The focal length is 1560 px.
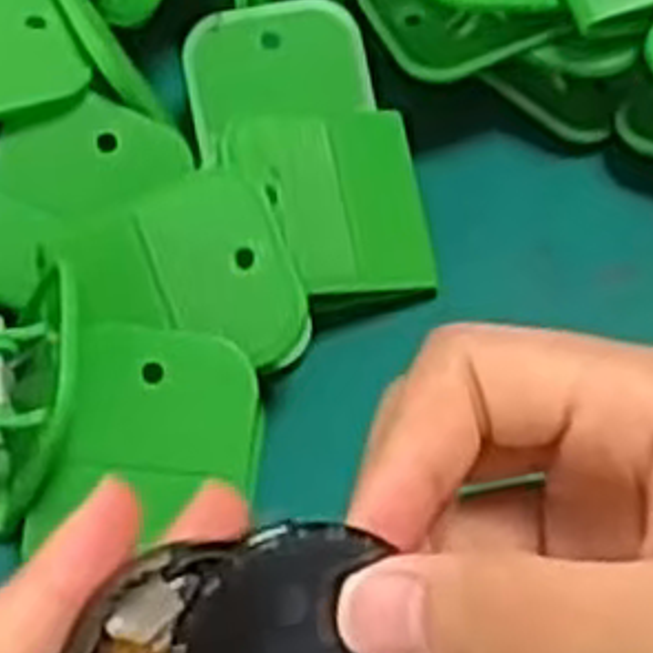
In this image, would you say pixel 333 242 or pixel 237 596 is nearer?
pixel 237 596

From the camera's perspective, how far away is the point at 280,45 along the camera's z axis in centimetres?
40.3

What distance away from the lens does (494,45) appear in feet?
1.297

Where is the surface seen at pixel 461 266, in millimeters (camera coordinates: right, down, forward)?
(35, -15, 402)

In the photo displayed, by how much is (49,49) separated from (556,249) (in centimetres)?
13.7

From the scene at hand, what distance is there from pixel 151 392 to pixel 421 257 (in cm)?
7.9

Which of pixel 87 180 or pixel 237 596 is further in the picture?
pixel 87 180

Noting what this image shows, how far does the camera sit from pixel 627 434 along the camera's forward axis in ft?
0.805

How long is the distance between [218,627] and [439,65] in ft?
0.656

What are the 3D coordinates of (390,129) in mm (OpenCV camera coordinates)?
(16, -50, 396)

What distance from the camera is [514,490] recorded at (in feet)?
0.911

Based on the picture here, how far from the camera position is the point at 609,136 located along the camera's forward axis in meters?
0.407

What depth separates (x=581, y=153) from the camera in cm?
41.2

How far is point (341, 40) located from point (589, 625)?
0.215 m

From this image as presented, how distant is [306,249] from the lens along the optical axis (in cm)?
37.2

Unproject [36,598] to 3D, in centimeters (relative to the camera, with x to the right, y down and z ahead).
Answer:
(-4.5, 4.2, 24.8)

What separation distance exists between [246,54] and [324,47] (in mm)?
20

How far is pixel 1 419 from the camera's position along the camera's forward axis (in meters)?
0.340

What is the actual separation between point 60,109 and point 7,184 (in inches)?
0.87

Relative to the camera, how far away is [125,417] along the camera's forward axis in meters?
0.350
